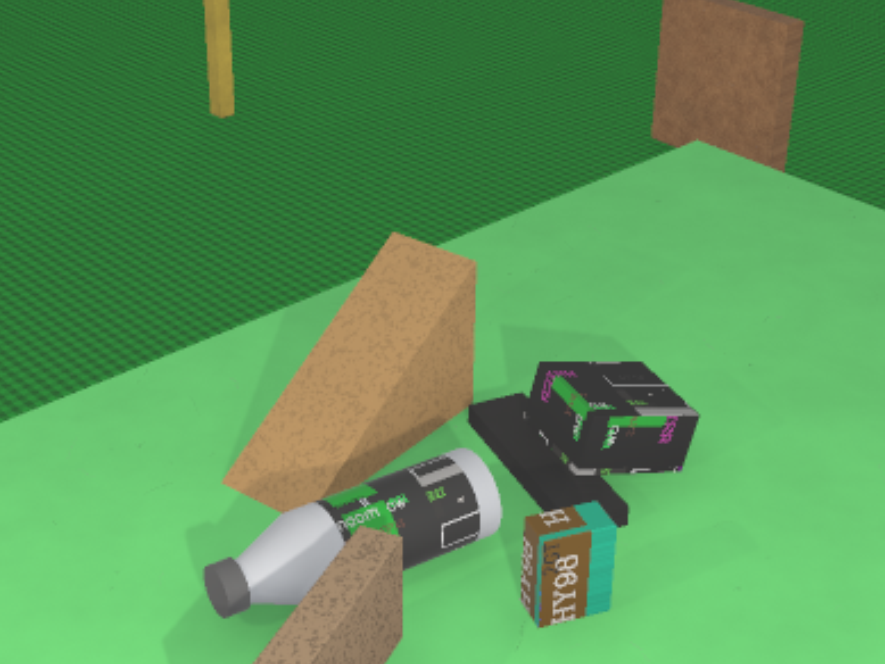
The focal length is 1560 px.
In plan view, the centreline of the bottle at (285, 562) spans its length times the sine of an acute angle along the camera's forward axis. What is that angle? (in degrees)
~34 degrees

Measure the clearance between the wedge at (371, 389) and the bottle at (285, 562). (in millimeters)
~37 mm

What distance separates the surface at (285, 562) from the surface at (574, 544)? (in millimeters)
~155 mm

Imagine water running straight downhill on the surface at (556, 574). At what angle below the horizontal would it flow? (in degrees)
~90 degrees

